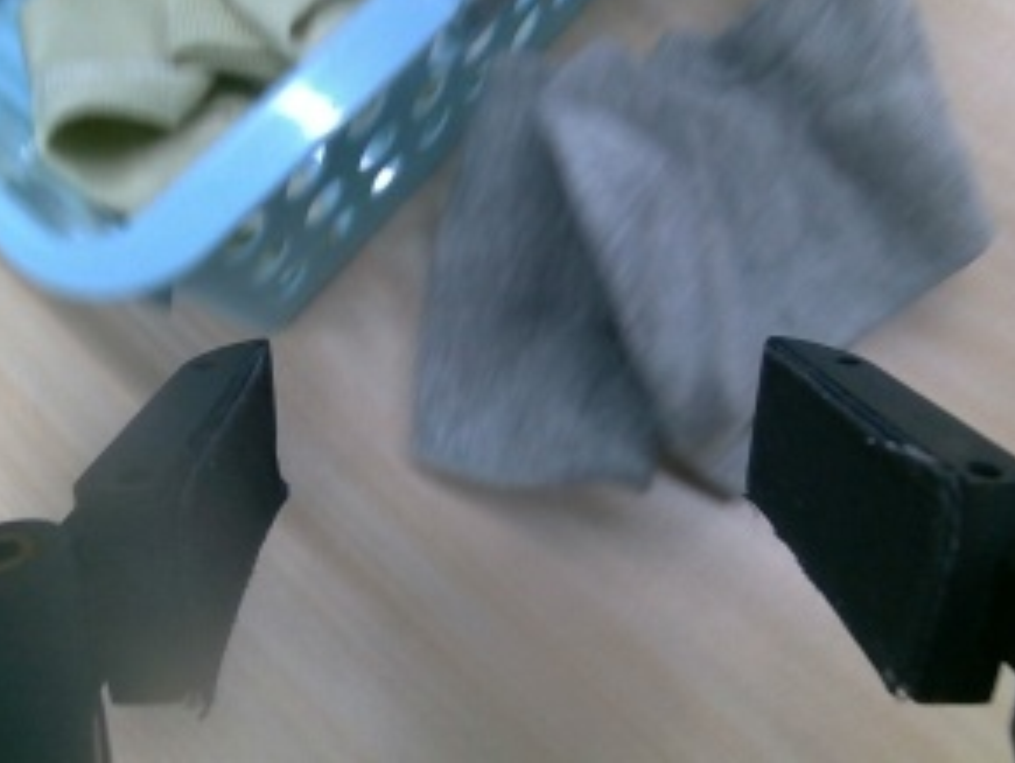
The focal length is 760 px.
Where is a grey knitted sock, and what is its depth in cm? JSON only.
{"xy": [533, 418], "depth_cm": 17.0}
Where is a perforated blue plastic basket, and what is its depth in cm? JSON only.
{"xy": [327, 134], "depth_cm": 9.9}
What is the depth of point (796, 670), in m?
0.158
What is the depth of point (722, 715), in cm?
15.7
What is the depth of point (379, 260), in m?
0.182
